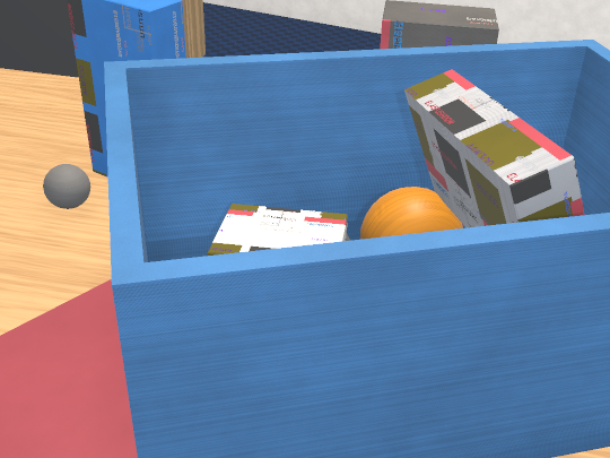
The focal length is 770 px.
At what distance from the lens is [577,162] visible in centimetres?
62.8

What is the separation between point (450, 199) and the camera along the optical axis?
54.7 centimetres

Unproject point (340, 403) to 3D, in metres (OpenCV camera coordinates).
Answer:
(0.019, 0.091, 0.398)

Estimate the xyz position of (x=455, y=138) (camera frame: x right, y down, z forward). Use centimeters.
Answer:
(9.1, -5.5, 46.2)

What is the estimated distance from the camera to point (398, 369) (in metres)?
0.394

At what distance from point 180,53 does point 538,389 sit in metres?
0.417

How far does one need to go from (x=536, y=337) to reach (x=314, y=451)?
13.4 centimetres

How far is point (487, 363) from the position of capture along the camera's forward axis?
407 millimetres

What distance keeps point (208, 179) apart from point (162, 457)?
0.829ft

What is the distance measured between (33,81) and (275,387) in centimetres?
69.1

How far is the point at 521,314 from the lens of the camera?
0.393m

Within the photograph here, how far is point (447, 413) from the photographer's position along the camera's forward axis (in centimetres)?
42.2

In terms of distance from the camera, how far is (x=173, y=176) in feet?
1.914

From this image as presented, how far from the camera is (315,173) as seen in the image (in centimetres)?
60.9

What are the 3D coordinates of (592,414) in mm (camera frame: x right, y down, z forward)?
(173, 112, 453)

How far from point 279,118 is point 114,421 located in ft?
0.799

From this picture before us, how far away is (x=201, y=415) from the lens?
38.0 centimetres
